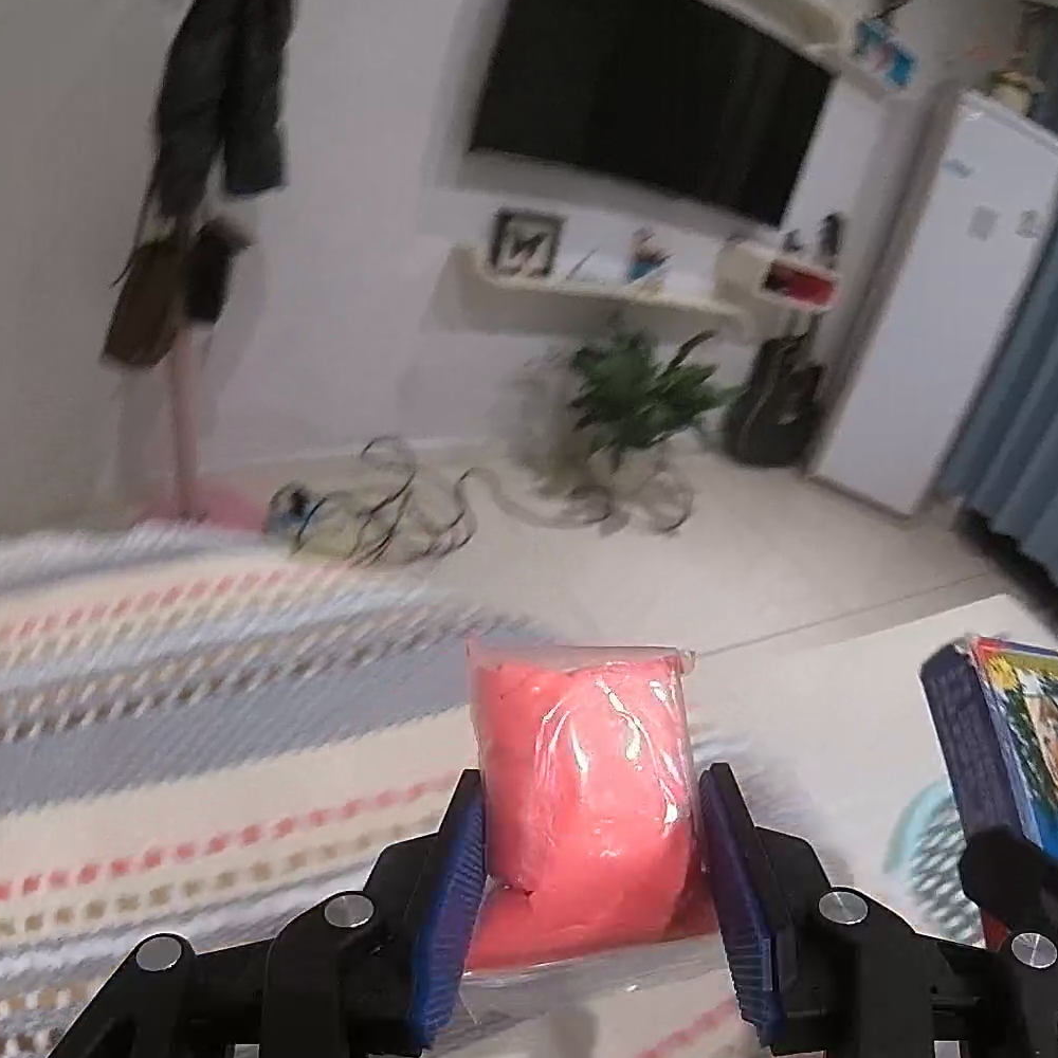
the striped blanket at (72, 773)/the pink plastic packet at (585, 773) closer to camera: pink plastic packet
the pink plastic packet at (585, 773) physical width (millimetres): 36
